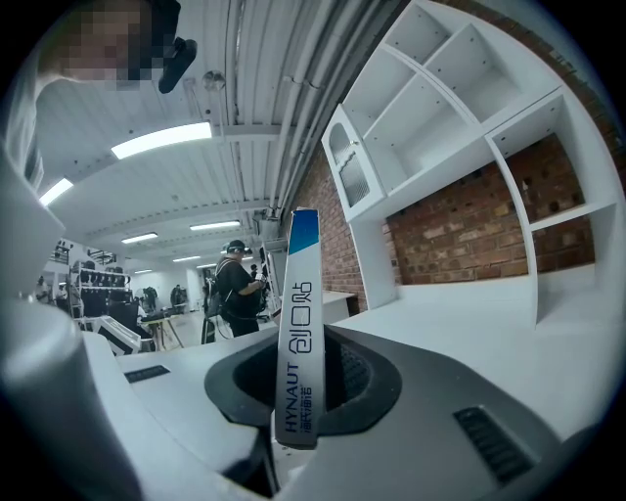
Question: What's the camera's distance to the spot at 254,177 in feet?
Answer: About 8.0ft from the camera.

Question: Need depth of the spot at 383,201 from the camera. Give it in feet.
Answer: 1.9ft from the camera.

Question: How far back from the lens is the spot at 265,224 in feet?
Answer: About 12.7ft.

Question: From the camera, how far is the spot at 285,197 in feet?
Answer: Around 8.7ft.

Question: From this vantage point, how far off is the spot at 282,185 in feet?
Answer: Approximately 7.6ft.

Question: Looking at this photo, what's the depth of the spot at 266,187 in feet?
Answer: The depth is 9.3ft.

Question: So how far away from us is the spot at 374,258 in this picture in feet?
Answer: Depth: 2.7ft.

